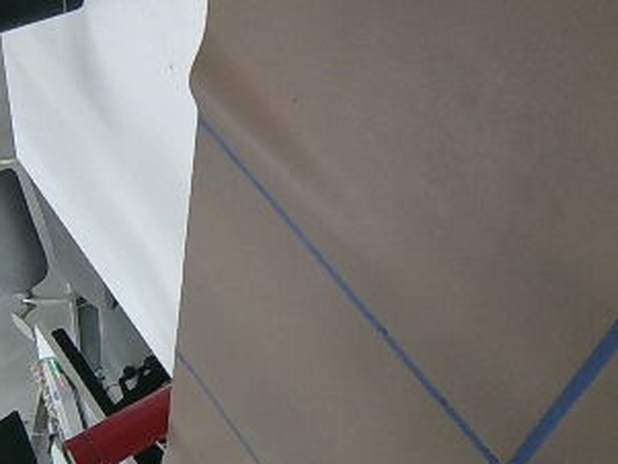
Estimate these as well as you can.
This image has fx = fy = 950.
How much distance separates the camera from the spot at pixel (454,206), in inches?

About 23.2in from the camera.

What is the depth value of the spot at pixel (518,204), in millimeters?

Close to 540mm.

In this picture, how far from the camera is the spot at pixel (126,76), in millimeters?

Maybe 1210mm.

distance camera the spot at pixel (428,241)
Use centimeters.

I'd estimate 62.9cm.

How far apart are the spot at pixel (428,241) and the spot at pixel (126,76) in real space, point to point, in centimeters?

Best guess: 68.9cm.

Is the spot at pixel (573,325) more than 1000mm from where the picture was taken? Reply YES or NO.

NO

